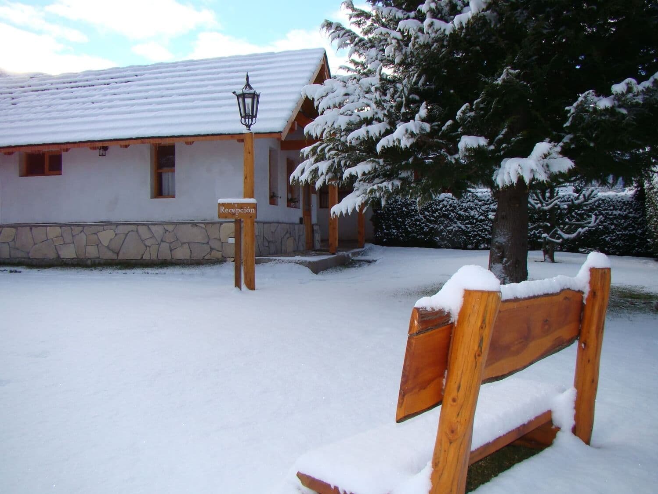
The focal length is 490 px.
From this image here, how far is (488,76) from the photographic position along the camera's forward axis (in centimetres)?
603

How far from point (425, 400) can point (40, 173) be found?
13086 mm

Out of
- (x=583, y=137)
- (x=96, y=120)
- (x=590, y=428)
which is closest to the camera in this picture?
(x=590, y=428)

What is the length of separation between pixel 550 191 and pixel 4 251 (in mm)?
12997

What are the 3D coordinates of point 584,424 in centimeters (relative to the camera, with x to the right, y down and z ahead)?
(129, 90, 246)

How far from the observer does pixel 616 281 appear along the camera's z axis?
873cm

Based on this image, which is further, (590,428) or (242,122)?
(242,122)

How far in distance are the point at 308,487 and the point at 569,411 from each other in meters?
1.45

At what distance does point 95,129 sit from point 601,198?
12753 mm

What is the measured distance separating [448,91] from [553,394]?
4545 millimetres

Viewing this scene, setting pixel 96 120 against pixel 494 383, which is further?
pixel 96 120

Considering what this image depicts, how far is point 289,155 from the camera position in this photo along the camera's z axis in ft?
43.5

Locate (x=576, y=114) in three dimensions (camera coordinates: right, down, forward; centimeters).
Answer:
(252, -135, 495)

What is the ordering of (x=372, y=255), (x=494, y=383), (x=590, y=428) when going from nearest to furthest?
(x=590, y=428)
(x=494, y=383)
(x=372, y=255)

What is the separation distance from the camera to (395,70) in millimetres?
6262

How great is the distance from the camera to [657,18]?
17.3 ft

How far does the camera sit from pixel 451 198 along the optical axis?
14852mm

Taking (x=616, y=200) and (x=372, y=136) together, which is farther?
(x=616, y=200)

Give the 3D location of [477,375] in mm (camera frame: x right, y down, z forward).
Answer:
(443, 384, 1457)

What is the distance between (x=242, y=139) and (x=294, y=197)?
3.54 meters

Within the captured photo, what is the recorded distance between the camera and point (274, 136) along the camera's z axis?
9258 mm

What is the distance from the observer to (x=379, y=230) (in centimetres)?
1623

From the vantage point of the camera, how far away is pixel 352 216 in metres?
19.3
